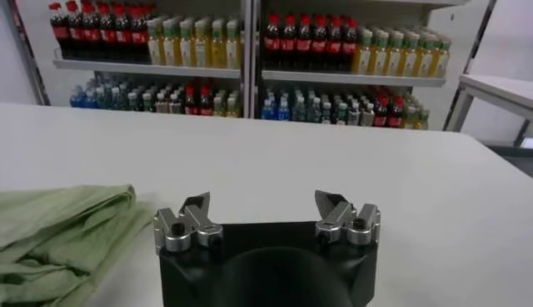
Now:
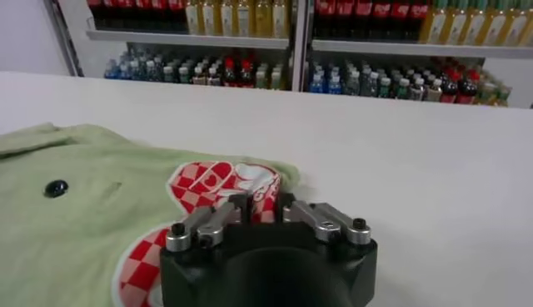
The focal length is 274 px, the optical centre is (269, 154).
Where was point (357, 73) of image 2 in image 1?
[302, 99]
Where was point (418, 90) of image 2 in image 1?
[354, 113]
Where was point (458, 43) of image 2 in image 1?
[382, 74]
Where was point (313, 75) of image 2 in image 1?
[264, 100]
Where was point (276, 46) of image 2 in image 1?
[230, 75]
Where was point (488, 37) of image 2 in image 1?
[405, 69]
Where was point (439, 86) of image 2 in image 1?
[371, 109]
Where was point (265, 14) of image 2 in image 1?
[219, 48]
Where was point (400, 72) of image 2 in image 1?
[341, 98]
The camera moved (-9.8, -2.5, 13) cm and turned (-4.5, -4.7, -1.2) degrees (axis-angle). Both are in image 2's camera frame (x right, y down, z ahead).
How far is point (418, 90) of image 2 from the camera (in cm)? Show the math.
Same point in image 1: (354, 113)
Lens distortion: small
Corrected for the turn = (354, 113) rotated by (4.5, 4.7, 1.2) degrees = (382, 91)
Shift in x = 382 - 418 = -36 px
Pixels from centre = 382 - 269 = 113 px
Depth = (focal length · move right - pixels from centre · move ahead) / shift = (274 · (-9.8) - 113 · 13) / (-36) = (-2685.2 - 1469) / (-36) = -4154.2 / (-36) = 115.4 cm
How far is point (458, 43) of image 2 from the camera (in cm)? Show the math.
Same point in image 1: (382, 74)
Lens distortion: small
Corrected for the turn = (382, 74) rotated by (4.5, 4.7, 1.2) degrees = (415, 49)
Shift in x = 415 - 458 = -43 px
Pixels from centre = 415 - 269 = 146 px
Depth = (focal length · move right - pixels from centre · move ahead) / shift = (274 · (-9.8) - 146 · 13) / (-43) = (-2685.2 - 1898) / (-43) = -4583.2 / (-43) = 106.6 cm
